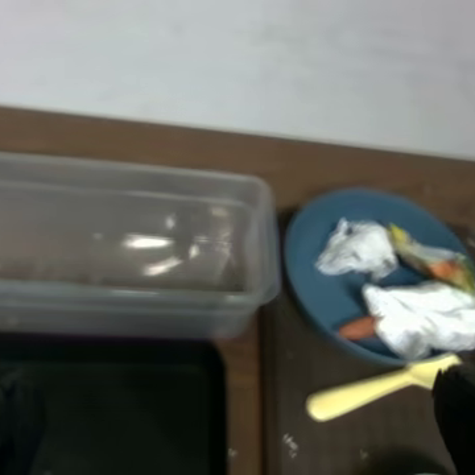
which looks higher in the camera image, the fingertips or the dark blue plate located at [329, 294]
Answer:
The dark blue plate located at [329, 294] is higher in the camera image.
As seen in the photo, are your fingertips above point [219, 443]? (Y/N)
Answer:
Y.
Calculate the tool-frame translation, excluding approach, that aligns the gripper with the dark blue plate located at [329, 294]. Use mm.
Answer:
It's 97 mm to the right and 180 mm down in the gripper's frame.
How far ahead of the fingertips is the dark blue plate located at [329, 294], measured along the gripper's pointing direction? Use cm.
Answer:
About 30.8 cm along the axis.
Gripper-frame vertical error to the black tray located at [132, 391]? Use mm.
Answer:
The up/down move of the end effector in its own frame that lines it up with the black tray located at [132, 391] is 207 mm down.
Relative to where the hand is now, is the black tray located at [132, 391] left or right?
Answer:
Left, no doubt.
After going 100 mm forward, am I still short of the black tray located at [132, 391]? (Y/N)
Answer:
Y.
